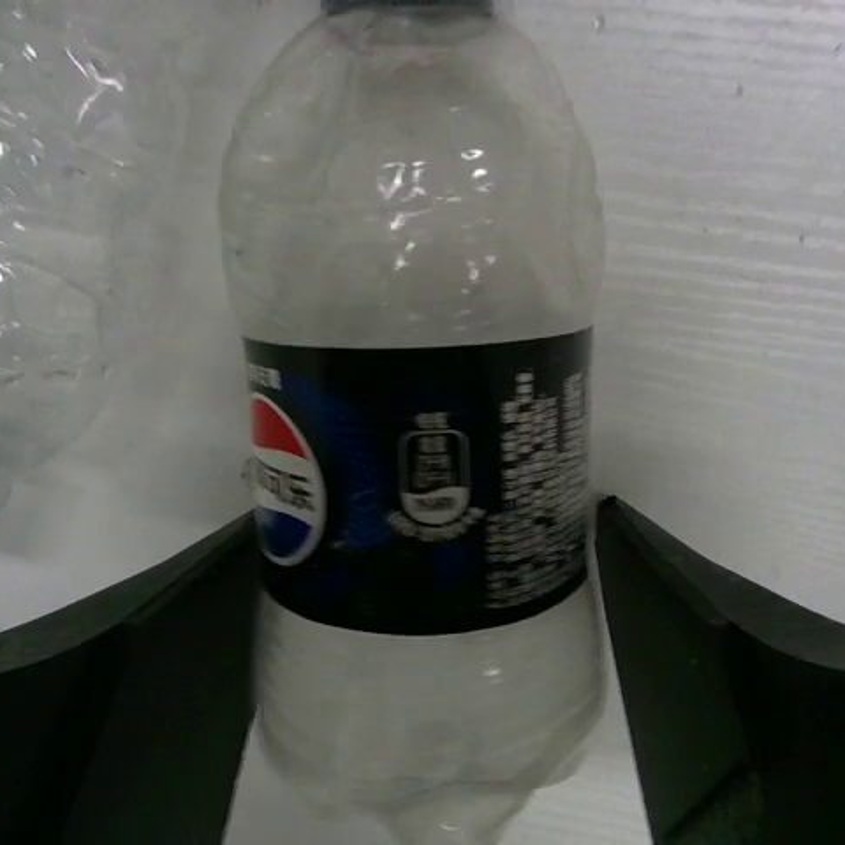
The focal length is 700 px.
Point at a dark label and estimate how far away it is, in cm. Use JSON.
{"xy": [419, 474], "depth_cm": 10.3}
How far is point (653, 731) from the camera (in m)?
0.109
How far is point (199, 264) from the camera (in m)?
0.144
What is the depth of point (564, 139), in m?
0.122
